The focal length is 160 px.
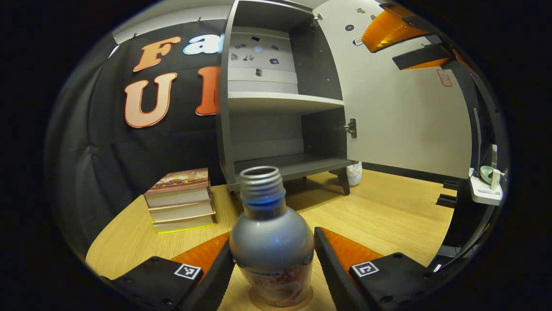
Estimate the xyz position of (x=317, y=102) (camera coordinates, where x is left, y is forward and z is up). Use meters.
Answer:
(-0.103, 0.358, 0.152)

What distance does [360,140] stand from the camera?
0.373m

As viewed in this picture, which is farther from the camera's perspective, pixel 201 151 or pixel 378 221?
pixel 201 151

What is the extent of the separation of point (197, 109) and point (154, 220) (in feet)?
1.799

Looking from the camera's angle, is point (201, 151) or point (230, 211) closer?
point (230, 211)

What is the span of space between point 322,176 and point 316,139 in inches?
9.49

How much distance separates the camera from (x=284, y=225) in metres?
0.087

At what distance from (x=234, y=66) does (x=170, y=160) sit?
1.809 feet

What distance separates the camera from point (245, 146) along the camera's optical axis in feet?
1.838

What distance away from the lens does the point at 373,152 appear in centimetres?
34.0

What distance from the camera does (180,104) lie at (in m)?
0.582

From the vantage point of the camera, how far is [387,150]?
30.0 cm

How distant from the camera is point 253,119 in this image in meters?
0.553

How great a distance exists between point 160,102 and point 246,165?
1.827ft

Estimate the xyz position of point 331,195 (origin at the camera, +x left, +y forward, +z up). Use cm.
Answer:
(-18.6, 48.1, -15.2)

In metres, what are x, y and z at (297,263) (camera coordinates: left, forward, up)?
(-0.015, 0.080, -0.082)

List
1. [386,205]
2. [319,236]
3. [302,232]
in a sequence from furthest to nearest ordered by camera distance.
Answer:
[386,205] > [319,236] > [302,232]

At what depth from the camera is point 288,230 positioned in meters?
0.086

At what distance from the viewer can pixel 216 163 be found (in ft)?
2.244

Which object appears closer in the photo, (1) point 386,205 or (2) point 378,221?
(2) point 378,221

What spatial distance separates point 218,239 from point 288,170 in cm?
27.8

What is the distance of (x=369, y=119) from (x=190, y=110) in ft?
2.270

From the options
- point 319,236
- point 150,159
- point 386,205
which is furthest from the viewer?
point 150,159
